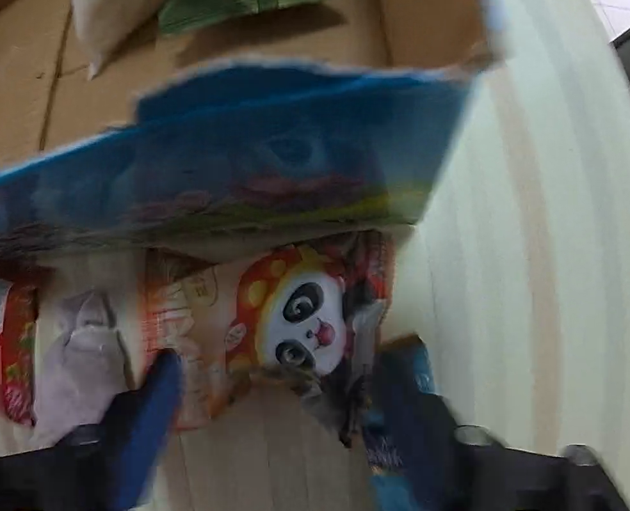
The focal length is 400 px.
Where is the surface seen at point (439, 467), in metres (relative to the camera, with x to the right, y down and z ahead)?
(0.026, 0.043, 0.070)

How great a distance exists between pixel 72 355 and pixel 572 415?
233 millimetres

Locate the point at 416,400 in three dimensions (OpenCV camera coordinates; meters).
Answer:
(0.025, 0.035, 0.090)

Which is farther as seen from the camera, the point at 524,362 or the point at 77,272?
the point at 77,272

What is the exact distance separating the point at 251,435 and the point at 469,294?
11.1 cm

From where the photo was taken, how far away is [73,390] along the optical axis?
0.154 meters

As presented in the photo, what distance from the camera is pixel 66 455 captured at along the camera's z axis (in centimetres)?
6.5

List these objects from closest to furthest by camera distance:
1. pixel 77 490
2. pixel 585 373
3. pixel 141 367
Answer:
1. pixel 77 490
2. pixel 585 373
3. pixel 141 367

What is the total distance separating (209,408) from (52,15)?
282 millimetres

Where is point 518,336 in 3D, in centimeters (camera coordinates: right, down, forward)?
(8.6, 3.4, 14.8)

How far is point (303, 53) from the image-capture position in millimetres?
157

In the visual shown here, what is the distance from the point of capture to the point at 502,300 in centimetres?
15.0

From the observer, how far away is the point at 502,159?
0.507ft

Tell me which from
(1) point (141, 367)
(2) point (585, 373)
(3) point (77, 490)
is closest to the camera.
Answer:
(3) point (77, 490)

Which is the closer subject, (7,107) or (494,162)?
(494,162)

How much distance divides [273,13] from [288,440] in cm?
19.7

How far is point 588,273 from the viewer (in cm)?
14.4

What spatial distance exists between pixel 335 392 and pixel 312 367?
0.038 ft

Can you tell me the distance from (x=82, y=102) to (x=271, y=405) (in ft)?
0.622

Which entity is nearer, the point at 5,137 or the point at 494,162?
the point at 494,162

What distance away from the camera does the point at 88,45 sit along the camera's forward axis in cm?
16.8

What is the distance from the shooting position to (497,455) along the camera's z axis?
2.77 inches

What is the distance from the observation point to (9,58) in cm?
20.3
